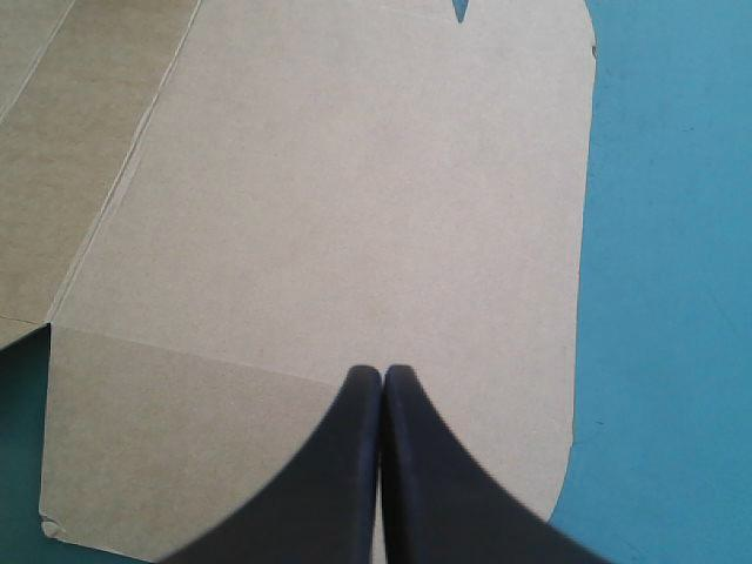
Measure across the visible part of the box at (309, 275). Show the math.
True size: about 28.4 cm
Edge pixels: (83, 262), (576, 292)
Size in pixels = sqrt((576 - 83)^2 + (292 - 262)^2) = 494 px
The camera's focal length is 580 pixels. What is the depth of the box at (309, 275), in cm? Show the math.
Distance = focal length * true size / size in pixels = 580 * 28.4 / 494 = 33.3 cm
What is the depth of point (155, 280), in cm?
33.0
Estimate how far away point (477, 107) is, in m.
0.397
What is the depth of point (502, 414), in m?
0.307
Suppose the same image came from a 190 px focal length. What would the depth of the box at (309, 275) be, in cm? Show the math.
Distance = focal length * true size / size in pixels = 190 * 28.4 / 494 = 10.9 cm
